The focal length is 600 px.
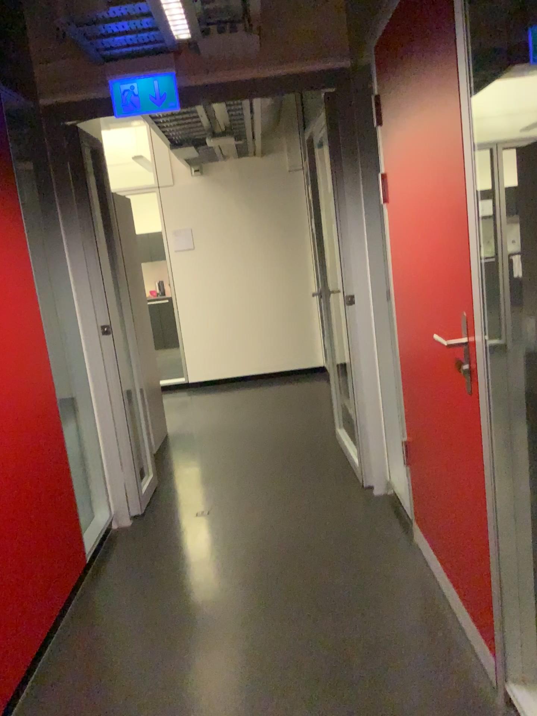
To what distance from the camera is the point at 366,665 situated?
1927 mm

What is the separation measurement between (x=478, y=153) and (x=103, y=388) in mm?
2303

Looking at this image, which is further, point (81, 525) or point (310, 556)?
point (81, 525)

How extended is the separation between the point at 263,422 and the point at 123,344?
1.64 m

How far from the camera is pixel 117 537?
308 cm

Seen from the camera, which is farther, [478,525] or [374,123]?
[374,123]

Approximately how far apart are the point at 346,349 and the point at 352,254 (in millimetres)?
539

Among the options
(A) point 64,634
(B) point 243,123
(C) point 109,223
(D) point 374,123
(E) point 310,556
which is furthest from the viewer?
(B) point 243,123

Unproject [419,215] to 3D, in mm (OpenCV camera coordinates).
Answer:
(500, -443, 1957)

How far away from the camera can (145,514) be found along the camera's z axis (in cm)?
332

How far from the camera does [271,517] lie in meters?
3.10

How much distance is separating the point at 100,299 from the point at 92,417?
0.63 metres

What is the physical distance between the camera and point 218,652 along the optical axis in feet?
6.87

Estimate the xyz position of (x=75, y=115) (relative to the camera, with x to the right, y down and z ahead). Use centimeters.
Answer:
(-96, -117, 297)

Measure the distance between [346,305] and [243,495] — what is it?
4.05 ft

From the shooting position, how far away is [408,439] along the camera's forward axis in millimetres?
2381

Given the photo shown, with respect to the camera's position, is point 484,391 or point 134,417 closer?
point 484,391

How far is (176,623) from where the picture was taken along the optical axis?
2.29 meters

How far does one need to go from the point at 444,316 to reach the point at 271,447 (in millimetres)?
2579

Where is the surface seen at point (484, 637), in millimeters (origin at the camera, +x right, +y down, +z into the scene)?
(645, 856, 1773)

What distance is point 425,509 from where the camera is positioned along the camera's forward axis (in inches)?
89.8

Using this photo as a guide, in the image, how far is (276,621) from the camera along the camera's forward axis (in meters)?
2.22

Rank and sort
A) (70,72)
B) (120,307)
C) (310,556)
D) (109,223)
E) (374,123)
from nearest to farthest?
(374,123) < (310,556) < (70,72) < (109,223) < (120,307)
